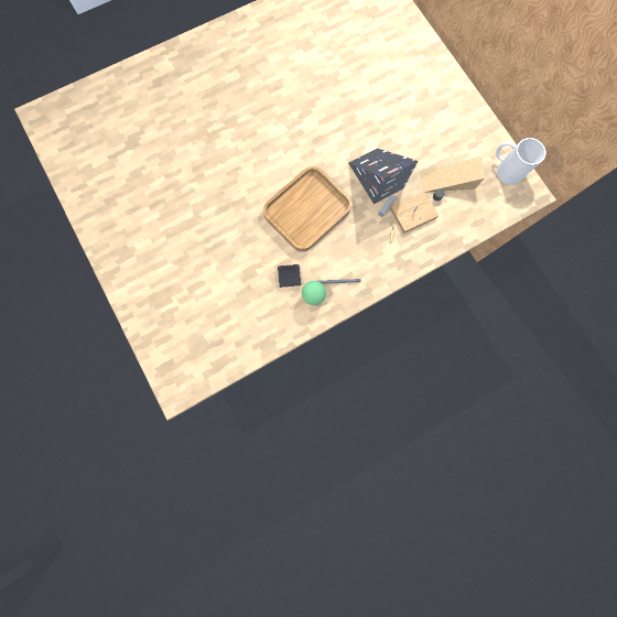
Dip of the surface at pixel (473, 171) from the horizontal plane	22°
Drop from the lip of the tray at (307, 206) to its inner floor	2.0 centimeters
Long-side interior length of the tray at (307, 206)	20.0 centimeters
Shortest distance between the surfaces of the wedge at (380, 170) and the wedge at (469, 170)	5.7 centimeters
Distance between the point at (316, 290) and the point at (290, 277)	10.0 centimeters
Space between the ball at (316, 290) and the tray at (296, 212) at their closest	9.7 centimeters
